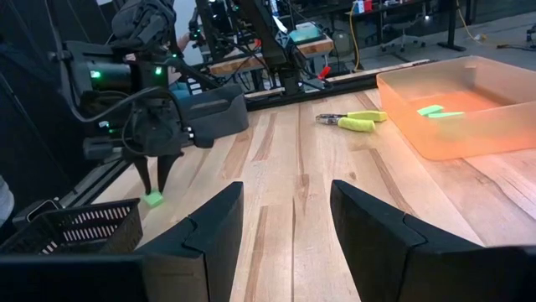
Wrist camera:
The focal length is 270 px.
Operator: Give the along-axis distance from the fingertip plane to the dark basket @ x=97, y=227.
Robot: 0.212 m forward.
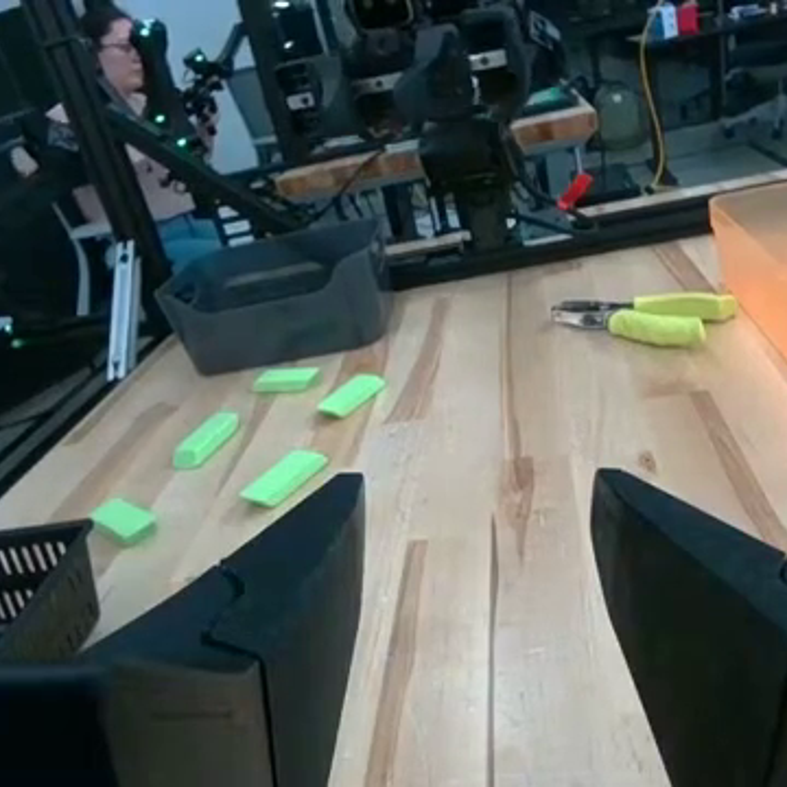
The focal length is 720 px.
Operator: Give the along-axis distance from the fingertip plane to the small green block @ x=125, y=521.
Robot: 0.279 m forward.
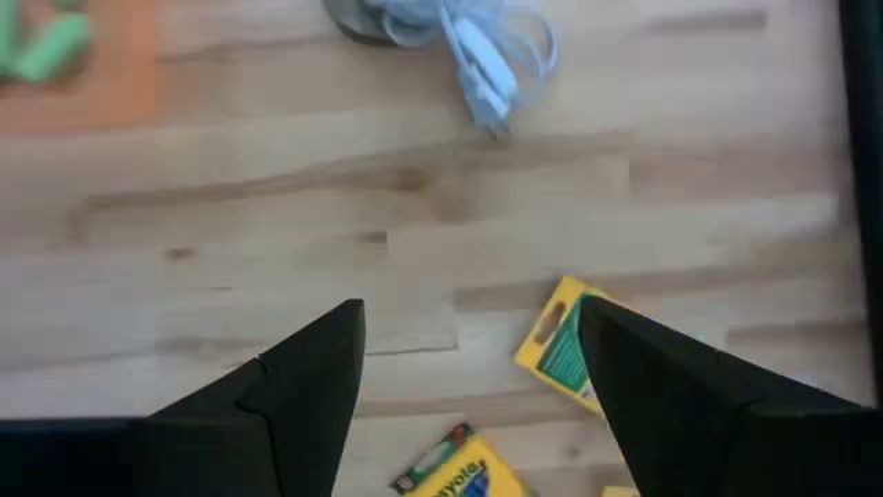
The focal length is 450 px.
Operator: Give the along-axis distance from the fingertip plane to the yellow-and-green crayon box @ x=461, y=470.
Robot: 0.139 m forward.
